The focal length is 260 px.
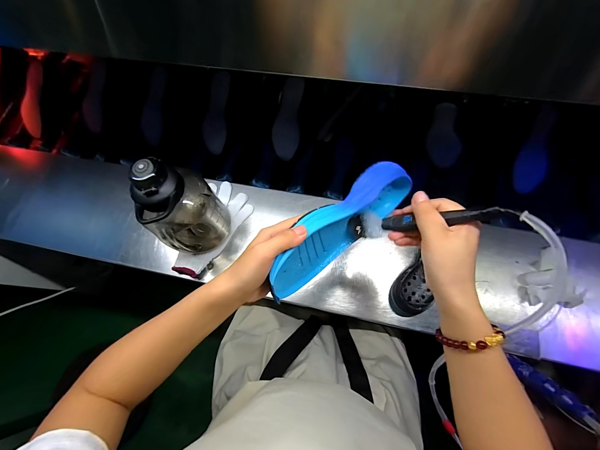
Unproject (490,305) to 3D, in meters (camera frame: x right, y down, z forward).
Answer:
(0.363, 0.153, 0.495)

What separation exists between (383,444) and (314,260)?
7.67 inches

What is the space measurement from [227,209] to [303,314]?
0.965ft

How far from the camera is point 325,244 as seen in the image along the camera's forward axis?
1.120 feet

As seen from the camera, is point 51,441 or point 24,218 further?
point 24,218

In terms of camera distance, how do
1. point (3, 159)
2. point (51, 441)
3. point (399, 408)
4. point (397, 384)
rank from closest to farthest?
point (51, 441)
point (399, 408)
point (397, 384)
point (3, 159)

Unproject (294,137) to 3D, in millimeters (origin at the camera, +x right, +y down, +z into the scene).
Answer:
(-15, -227, 677)

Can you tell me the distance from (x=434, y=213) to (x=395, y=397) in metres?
0.306

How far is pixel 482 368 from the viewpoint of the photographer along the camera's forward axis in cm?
26.0

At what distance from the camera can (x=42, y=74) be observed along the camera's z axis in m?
0.774

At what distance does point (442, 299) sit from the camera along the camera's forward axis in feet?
0.850

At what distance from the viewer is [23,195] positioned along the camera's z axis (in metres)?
0.635

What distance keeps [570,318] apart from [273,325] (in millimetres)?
556

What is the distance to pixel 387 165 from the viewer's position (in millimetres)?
338

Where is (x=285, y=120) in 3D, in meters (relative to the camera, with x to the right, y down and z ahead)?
(-0.039, -0.275, 0.681)

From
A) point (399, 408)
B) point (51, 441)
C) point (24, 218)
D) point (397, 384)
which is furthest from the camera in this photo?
point (24, 218)

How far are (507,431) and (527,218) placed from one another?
196 mm

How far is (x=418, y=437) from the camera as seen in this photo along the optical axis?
1.281ft

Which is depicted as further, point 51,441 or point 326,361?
point 326,361

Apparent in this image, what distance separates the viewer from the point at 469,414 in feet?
0.862

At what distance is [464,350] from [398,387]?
0.227 meters

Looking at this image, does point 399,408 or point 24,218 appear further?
point 24,218

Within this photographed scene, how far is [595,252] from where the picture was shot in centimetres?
51.2
